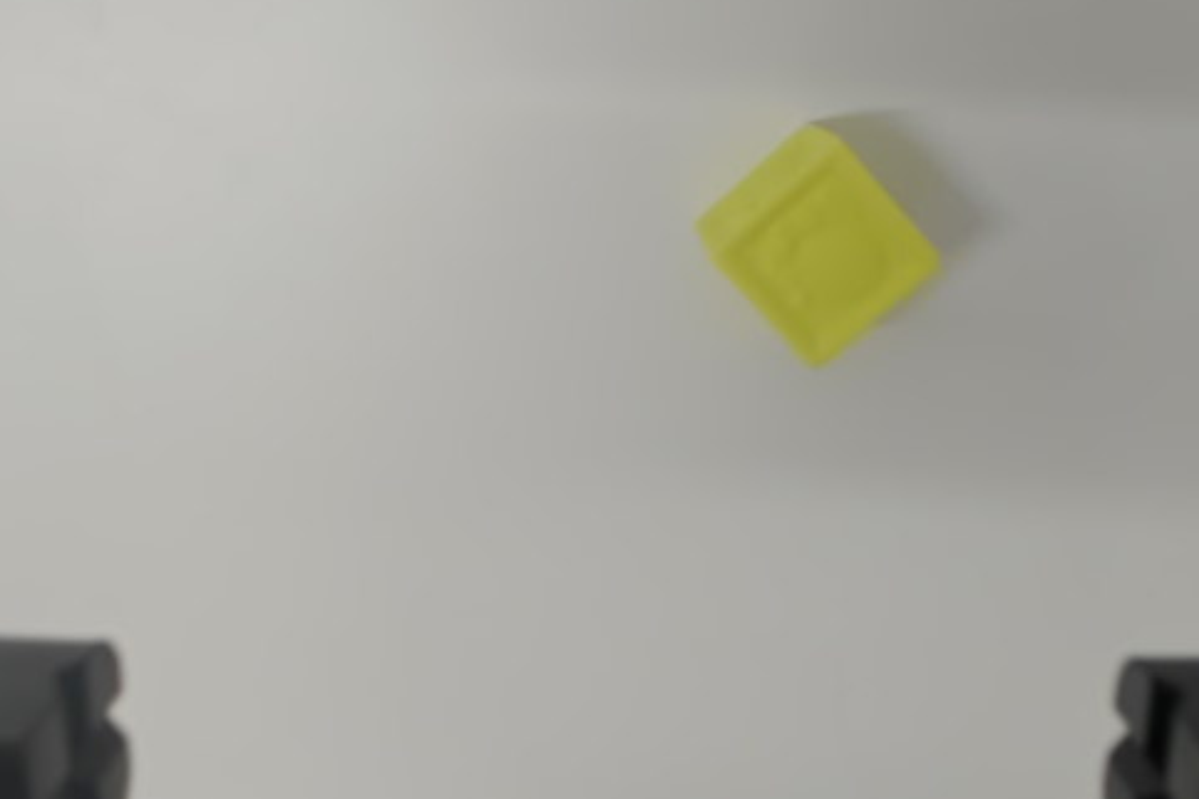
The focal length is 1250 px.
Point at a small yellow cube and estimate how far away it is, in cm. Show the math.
Location: (812, 239)
Endpoints: (754, 172), (880, 316)
Size in pixels = sqrt((880 - 754)^2 + (316 - 172)^2) = 191 px
True size: about 6.3 cm
Depth = focal length * true size / size in pixels = 1250 * 6.3 / 191 = 41.2 cm
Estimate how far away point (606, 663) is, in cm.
49.0
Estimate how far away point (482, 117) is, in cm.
43.6
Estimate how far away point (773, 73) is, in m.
0.432
